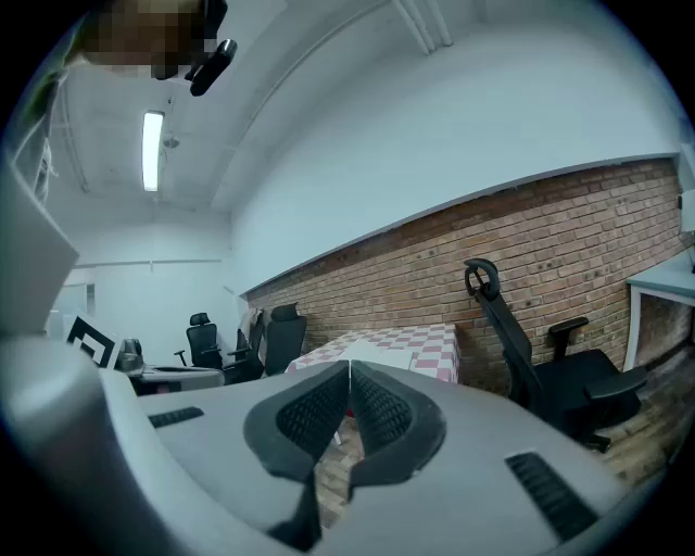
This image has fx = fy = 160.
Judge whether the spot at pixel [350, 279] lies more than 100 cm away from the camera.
yes
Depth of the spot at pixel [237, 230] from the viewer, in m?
2.593 m
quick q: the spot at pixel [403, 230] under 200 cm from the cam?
yes
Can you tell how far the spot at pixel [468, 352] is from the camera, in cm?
83.0 cm
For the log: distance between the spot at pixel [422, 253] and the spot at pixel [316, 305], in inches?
42.7 in
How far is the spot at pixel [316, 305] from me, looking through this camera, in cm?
159.4 cm
